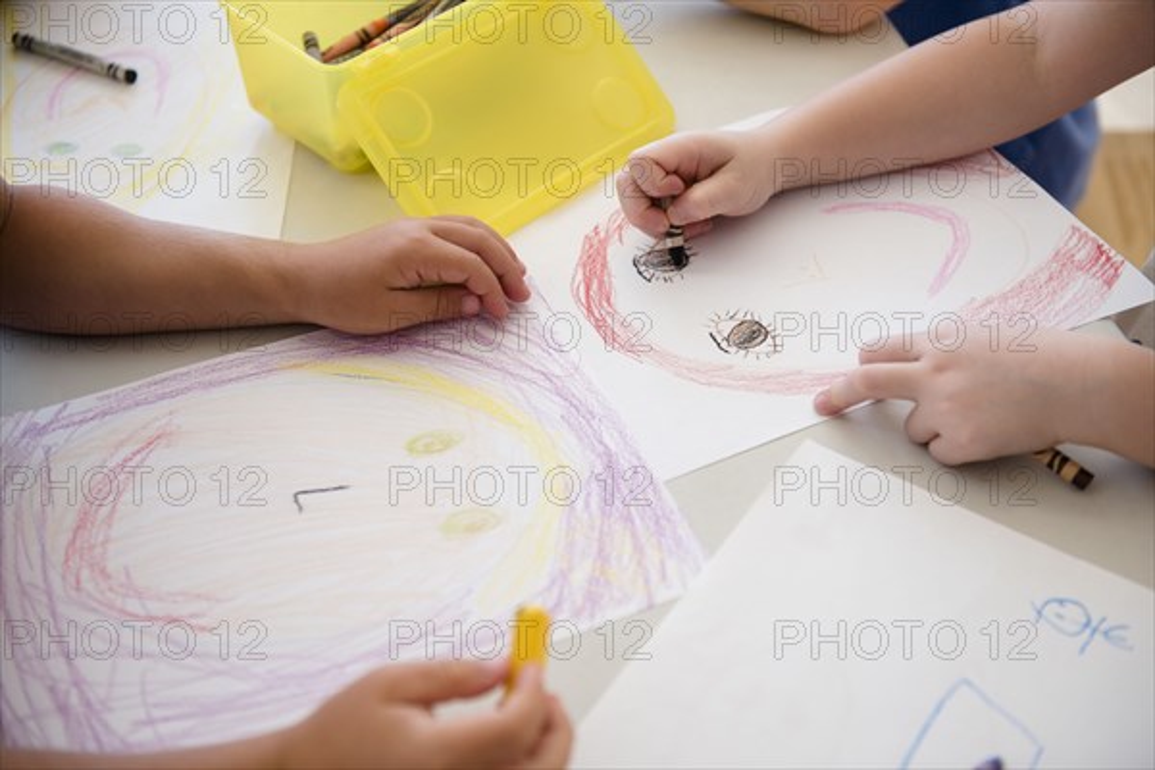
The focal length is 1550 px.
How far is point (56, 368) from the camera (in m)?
0.806
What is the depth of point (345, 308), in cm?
80.5
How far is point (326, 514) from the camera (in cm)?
73.1
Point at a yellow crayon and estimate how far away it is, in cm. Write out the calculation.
Position in the image: (528, 640)
Opposite edges: (509, 690), (538, 607)
Size in the image = √((538 - 509)² + (690 - 607)²) = 88 px
Real size ≈ 3.5 cm
Distance = focal length × real size / size in the image = 1550 × 3.5 / 88 = 61.6 cm
